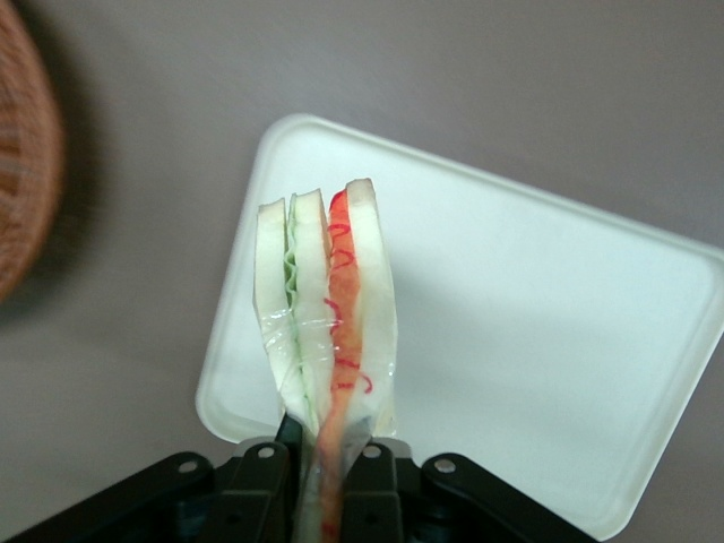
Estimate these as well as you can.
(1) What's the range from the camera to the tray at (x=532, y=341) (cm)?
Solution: 35.1 centimetres
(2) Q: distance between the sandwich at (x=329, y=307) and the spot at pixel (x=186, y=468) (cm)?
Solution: 6.3 centimetres
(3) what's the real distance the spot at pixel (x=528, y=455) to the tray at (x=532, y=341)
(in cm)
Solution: 10.2 centimetres
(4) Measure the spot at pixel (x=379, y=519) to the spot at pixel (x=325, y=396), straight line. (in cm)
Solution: 5.2 centimetres
